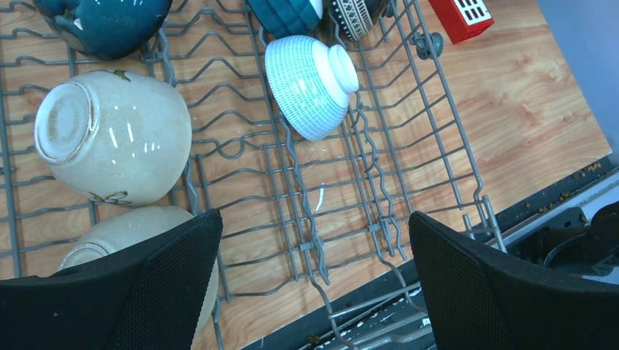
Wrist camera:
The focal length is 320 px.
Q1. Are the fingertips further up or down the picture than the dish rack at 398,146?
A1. down

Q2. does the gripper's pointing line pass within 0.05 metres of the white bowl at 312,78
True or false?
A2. true

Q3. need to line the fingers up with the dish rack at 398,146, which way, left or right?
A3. right

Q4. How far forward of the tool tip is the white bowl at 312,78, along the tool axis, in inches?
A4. 6.7 inches

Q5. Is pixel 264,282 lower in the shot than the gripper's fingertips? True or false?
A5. true

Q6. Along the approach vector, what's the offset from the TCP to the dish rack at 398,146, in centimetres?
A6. 21.6 centimetres

